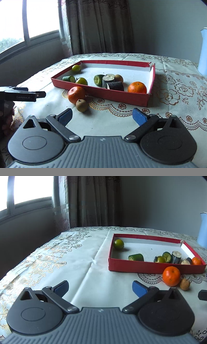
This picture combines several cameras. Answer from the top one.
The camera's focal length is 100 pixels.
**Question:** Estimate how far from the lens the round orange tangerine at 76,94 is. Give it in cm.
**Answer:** Roughly 21.2 centimeters.

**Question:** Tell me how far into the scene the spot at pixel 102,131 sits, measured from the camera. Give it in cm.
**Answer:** Around 15.4 centimeters.

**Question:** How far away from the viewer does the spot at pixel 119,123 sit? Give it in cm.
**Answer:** 16.6 centimeters from the camera.

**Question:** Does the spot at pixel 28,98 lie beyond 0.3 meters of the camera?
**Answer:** no

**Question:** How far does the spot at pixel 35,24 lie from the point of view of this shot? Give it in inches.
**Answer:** That's 26.0 inches.

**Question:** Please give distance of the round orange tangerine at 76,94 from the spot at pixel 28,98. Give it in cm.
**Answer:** roughly 11.7 centimeters

